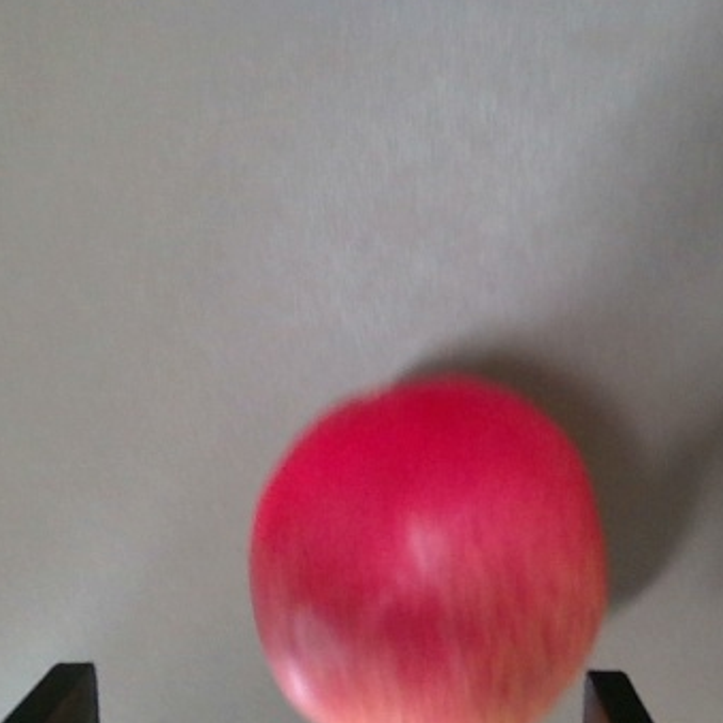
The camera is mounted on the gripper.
Input: Q: in the tool frame, how should the end effector translate to align with the fruit at column 431, row 570 (centimetres)? Just the number. Count right and down as positive.
Output: (1.6, -2.5)
